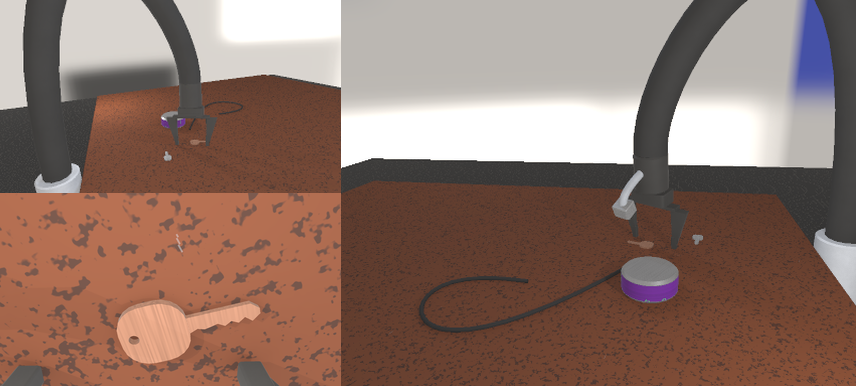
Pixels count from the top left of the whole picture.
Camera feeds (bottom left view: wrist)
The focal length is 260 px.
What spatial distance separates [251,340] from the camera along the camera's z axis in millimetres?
102

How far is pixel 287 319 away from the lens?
0.098 metres

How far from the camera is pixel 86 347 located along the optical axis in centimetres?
10.1

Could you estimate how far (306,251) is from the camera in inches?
3.38

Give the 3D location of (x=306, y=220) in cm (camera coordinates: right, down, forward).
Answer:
(4.2, -2.1, 8.1)

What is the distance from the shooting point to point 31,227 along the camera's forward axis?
7.9cm

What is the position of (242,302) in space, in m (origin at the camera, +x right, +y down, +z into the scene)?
(0.025, 0.005, 0.093)

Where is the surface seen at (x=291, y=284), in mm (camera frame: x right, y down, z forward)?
(42, -2, 91)

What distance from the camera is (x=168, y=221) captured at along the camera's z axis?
0.080 m

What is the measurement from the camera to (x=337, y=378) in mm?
114

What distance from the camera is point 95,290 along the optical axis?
9.0 centimetres

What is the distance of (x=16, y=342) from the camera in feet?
0.323
